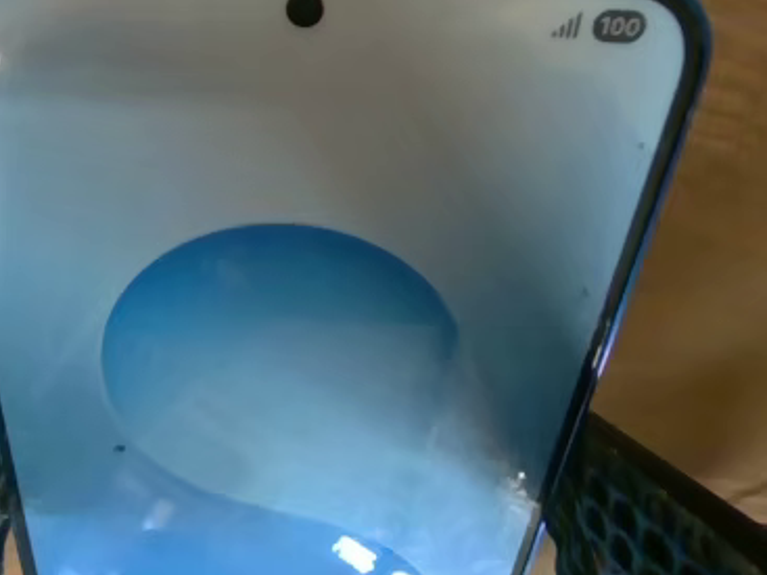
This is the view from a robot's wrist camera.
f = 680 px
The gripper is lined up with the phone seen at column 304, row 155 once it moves 0.2 cm right and 4.4 cm up.
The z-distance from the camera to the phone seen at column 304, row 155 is 7.3 cm.
